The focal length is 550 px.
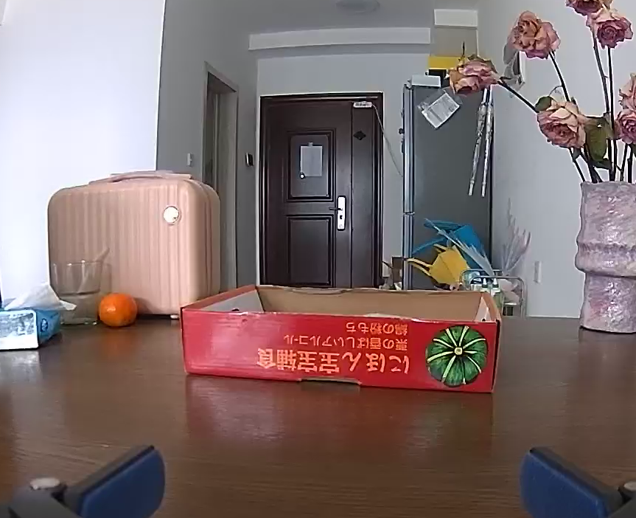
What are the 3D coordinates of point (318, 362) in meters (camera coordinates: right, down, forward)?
(0.000, 0.102, 0.536)

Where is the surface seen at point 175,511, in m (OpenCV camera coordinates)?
(-0.085, 0.144, 0.286)

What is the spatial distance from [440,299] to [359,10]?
4.158 meters

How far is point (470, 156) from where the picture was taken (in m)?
3.351

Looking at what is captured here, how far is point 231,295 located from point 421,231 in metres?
2.846

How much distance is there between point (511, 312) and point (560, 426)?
6.691ft

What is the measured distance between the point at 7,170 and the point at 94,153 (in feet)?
2.375

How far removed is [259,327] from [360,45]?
4.735 metres

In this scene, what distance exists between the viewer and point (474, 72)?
0.738 m

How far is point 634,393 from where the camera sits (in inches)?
18.74

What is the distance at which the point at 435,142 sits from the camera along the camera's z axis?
3.381m

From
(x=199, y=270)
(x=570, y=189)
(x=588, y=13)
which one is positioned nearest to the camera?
(x=588, y=13)

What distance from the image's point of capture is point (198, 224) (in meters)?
0.912

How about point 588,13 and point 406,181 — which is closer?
point 588,13

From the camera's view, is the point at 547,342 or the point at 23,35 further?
the point at 23,35

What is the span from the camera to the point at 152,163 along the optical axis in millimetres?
3121

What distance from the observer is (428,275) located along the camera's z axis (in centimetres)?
314.1

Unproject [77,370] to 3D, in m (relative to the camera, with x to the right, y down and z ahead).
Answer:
(-0.278, 0.121, 0.580)

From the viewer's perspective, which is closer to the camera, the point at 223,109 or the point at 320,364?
the point at 320,364

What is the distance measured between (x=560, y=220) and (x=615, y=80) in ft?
2.297

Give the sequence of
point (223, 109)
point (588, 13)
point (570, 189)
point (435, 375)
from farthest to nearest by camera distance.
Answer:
point (223, 109), point (570, 189), point (588, 13), point (435, 375)

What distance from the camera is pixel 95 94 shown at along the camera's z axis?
10.297ft

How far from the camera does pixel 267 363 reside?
0.548 metres
